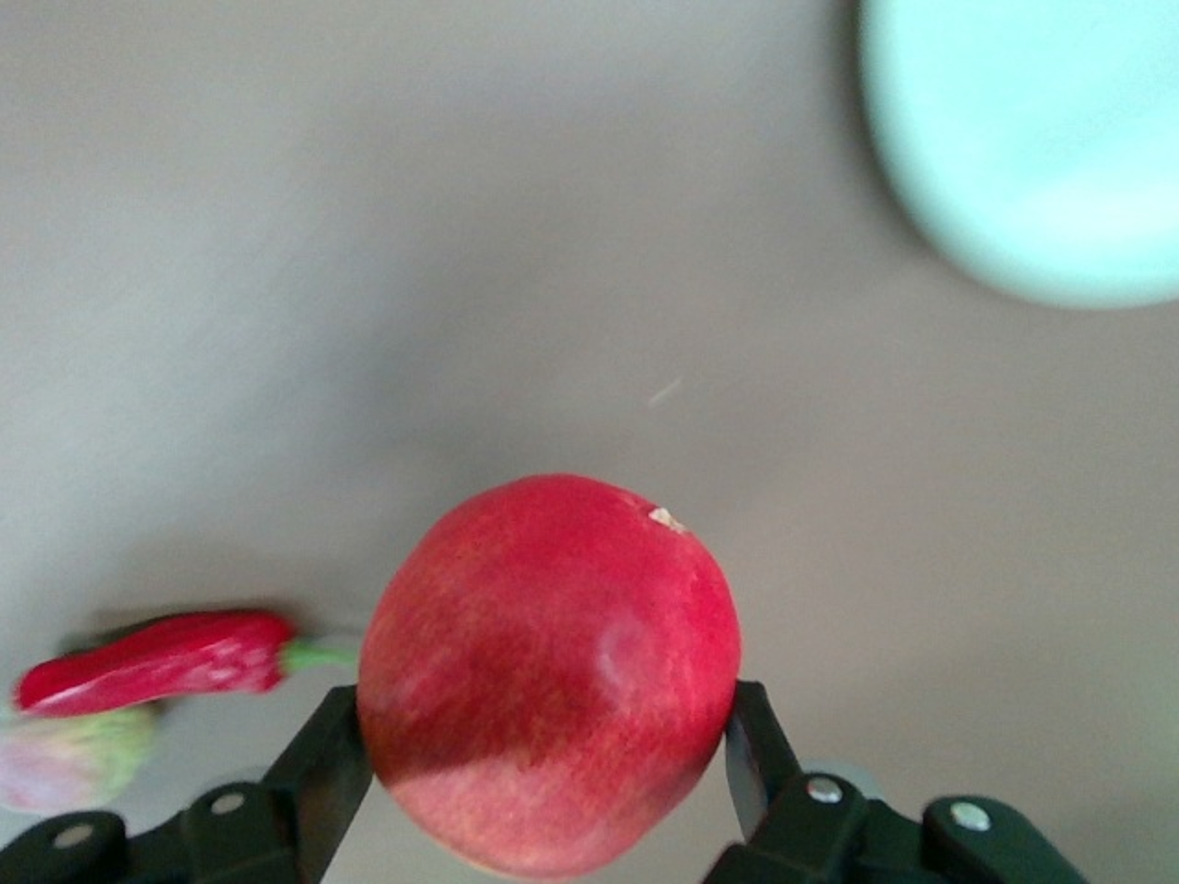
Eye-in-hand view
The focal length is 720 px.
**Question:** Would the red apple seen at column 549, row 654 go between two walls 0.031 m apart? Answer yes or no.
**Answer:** No

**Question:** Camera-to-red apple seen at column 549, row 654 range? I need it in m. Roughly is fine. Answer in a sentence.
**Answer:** The depth is 0.12 m.

